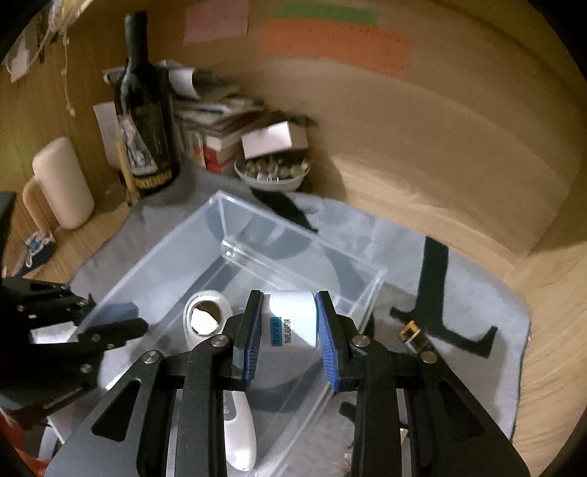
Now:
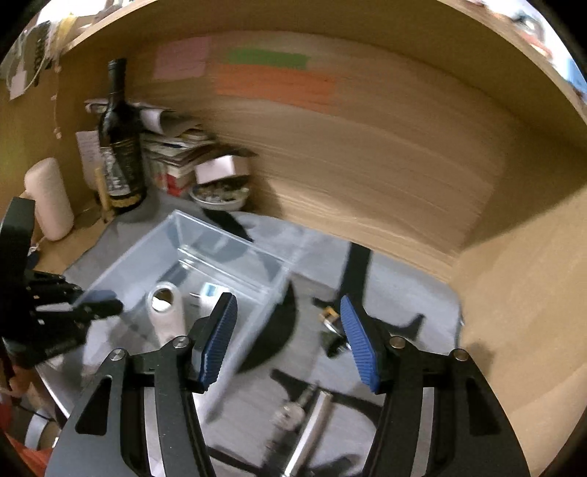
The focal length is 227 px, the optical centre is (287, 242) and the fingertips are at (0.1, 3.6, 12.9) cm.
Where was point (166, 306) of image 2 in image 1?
[209, 326]
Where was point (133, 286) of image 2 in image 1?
[163, 290]
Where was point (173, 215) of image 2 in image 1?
[214, 198]
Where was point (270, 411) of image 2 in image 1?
[337, 453]
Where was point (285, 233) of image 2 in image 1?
[353, 221]
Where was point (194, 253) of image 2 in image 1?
[243, 247]
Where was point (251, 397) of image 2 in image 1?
[315, 438]
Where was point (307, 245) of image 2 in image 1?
[379, 238]
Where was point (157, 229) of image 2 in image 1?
[194, 216]
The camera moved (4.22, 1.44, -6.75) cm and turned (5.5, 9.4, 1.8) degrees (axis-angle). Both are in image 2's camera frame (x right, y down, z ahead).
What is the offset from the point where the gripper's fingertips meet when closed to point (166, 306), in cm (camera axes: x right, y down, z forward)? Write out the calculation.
Match in image 1: (209, 326)
Lens distortion: significant, but it mostly cancels in the depth
With the camera's turn undone = (209, 326) rotated by (-5.5, -9.4, -1.8) degrees = (163, 363)
Disparity in y = 363 - 306 = 57 px
Pixels from centre = 363 - 242 = 121 px
Depth = (focal length * move down - pixels from centre * move ahead) / disparity = (227 * 1.44 - 121 * (-6.75)) / 57 = (326.88 - (-816.75)) / 57 = 1143.63 / 57 = 20.1 cm
Right of the camera ~ -12.4 cm
Down from the camera ~ 6.5 cm
Offset = (right, down, depth) - fingertips = (-12.4, 6.5, 20.1) - (0.1, 3.6, 12.9) = (-12.5, 2.9, 7.2) cm
Between the fingers? no
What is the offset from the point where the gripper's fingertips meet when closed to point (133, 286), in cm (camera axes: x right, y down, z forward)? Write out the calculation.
Match in image 1: (163, 290)
Lens distortion: significant, but it mostly cancels in the depth
With the camera's turn undone = (163, 290) rotated by (-5.5, -9.4, -1.8) degrees = (107, 326)
Disparity in y = 326 - 286 = 40 px
Pixels from centre = 326 - 242 = 84 px
Depth = (focal length * move down - pixels from centre * move ahead) / disparity = (227 * 1.44 - 84 * (-6.75)) / 40 = (326.88 - (-567)) / 40 = 893.88 / 40 = 22.3 cm
Right of the camera ~ -18.5 cm
Down from the camera ~ 5.3 cm
Offset = (right, down, depth) - fingertips = (-18.5, 5.3, 22.3) - (0.1, 3.6, 12.9) = (-18.6, 1.7, 9.4) cm
Between the fingers? no
